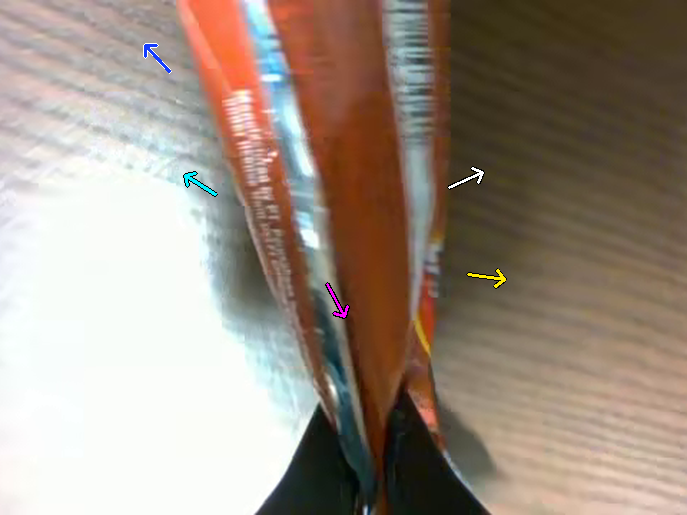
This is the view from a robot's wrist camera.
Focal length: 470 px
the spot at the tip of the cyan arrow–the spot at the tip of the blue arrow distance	2 centimeters
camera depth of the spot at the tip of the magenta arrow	7 centimeters
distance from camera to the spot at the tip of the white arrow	9 centimeters
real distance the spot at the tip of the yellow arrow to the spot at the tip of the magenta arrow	5 centimeters
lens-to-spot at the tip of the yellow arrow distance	10 centimeters
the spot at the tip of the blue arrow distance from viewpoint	8 centimeters
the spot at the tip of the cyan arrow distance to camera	8 centimeters
